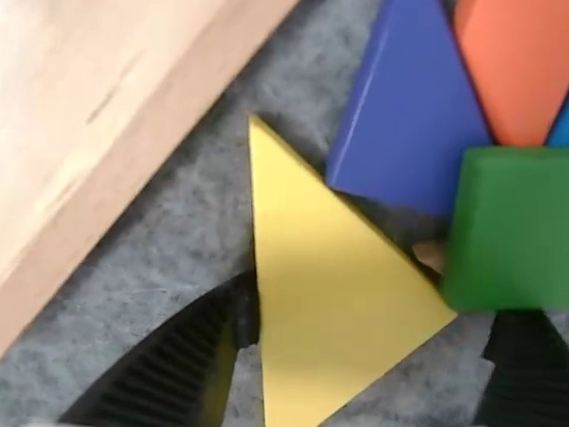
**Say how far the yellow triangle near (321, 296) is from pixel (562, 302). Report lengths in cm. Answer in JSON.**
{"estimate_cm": 5.3}

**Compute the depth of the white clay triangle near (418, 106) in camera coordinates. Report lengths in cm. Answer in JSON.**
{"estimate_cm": null}

